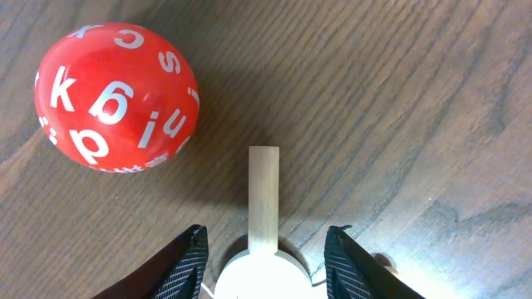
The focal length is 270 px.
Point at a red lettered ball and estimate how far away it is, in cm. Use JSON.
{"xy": [117, 100], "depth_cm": 9.2}
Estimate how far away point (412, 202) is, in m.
0.133
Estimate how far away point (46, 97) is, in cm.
9.2
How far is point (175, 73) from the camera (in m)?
0.106
